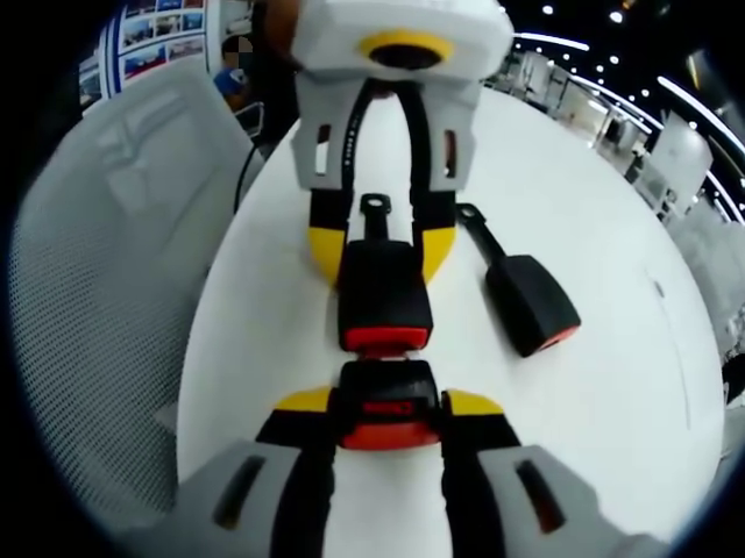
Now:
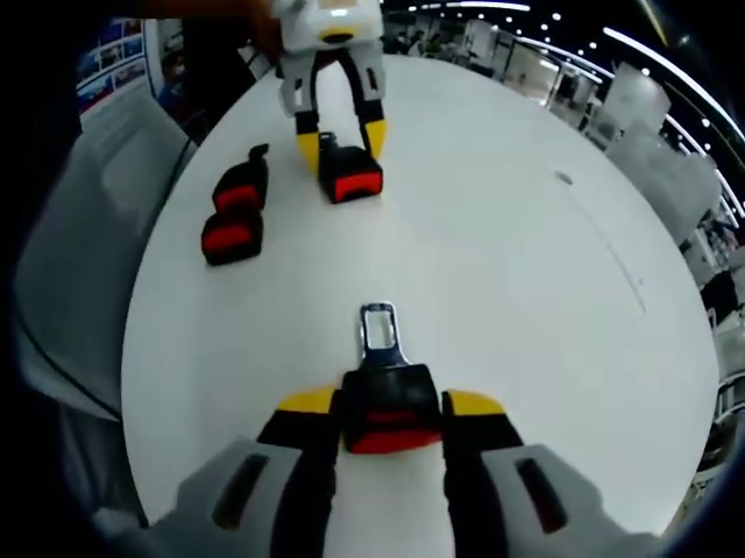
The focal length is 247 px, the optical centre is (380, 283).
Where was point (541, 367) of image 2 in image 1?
out of view
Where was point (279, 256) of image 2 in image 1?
hidden
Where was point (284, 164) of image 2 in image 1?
hidden
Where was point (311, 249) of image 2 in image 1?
hidden
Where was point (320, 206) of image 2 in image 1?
[498, 357]
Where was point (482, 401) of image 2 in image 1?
on the gripper
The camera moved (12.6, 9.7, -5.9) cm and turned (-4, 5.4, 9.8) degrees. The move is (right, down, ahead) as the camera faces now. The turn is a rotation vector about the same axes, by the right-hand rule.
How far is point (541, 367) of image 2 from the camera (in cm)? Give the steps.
Match in image 1: out of view, so can't triangulate
Depth by eye ≈ 14.5 cm
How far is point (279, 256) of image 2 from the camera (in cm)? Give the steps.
Match in image 1: hidden, so can't triangulate
Depth by eye ≈ 18.2 cm
